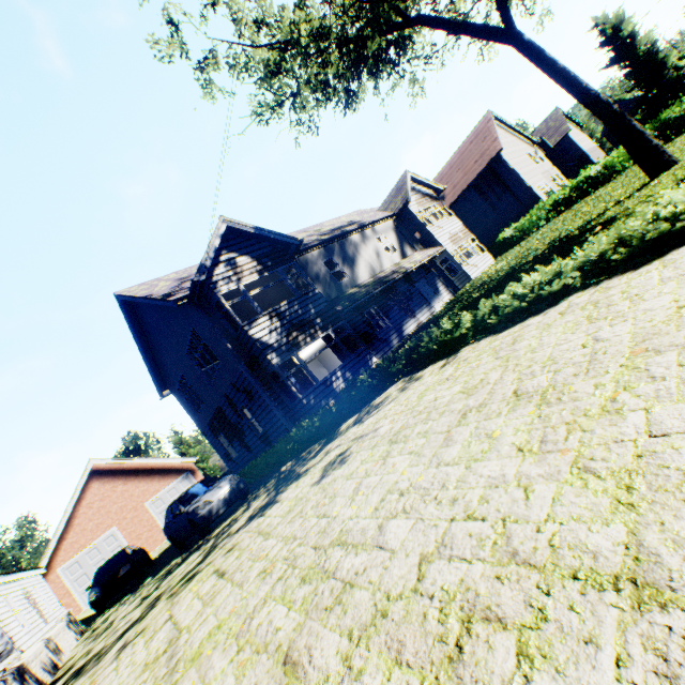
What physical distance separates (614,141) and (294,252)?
170 feet

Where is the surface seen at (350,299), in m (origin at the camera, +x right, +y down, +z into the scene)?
(0.39, -2.08, 16.47)

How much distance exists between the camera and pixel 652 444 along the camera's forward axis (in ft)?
7.49

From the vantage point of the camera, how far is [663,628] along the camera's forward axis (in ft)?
4.71

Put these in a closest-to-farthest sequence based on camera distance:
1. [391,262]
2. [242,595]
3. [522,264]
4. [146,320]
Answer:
1. [242,595]
2. [522,264]
3. [146,320]
4. [391,262]

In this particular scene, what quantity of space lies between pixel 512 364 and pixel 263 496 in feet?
23.6

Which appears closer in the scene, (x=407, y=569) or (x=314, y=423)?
(x=407, y=569)

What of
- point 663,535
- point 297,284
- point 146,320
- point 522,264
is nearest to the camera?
point 663,535

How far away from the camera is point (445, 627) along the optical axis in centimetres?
208

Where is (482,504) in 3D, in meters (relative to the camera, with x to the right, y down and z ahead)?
(1.16, 1.35, 2.85)

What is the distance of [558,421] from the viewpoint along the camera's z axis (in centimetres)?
319

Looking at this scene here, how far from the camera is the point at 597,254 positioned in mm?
6105

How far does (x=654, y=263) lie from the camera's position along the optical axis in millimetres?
5109

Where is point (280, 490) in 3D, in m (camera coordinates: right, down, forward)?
(-1.39, 3.36, 7.75)

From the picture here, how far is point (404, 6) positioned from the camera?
17.1m

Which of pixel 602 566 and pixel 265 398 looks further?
pixel 265 398

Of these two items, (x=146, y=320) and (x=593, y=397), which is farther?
(x=146, y=320)

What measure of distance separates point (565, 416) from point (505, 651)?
209 cm

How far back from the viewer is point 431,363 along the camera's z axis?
902cm

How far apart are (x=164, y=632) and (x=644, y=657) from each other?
5711 millimetres

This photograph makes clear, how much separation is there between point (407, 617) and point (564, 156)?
205 ft

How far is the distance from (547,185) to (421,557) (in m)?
37.4

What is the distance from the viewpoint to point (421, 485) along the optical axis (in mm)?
3773
